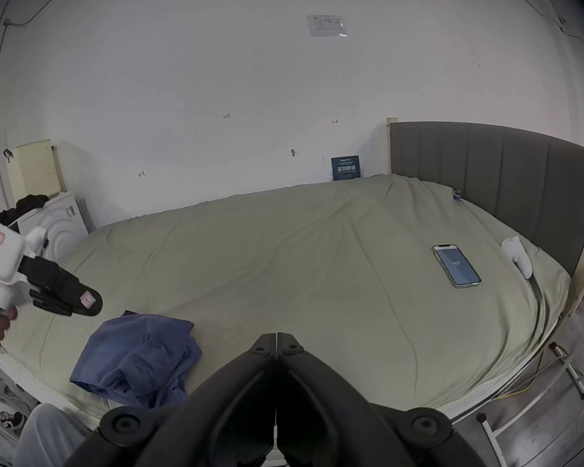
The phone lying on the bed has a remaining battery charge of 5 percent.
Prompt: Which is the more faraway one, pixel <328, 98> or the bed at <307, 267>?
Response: Pixel <328, 98>

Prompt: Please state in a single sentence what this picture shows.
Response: The picture shows a gripper's view of a bed on which a crumpled blue cloth and a phone are resting.

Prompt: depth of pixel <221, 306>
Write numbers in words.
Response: Thirty-nine centimetres

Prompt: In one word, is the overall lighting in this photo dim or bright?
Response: Dim

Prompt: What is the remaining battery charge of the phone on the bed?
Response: The remaining battery charge of the phone is 5 percent.

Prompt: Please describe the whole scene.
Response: A bed with a grey headboard and a plain greenish sheet stands against a pale wall, with a phone and a crumpled blue cloth lying on it. Black gripper jaws extend into the view from the bottom edge, and another gripper-like device is visible at the left. A white appliance with a round door stands in the background on the left.

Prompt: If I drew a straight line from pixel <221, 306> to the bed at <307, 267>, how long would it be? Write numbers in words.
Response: Twenty centimetres

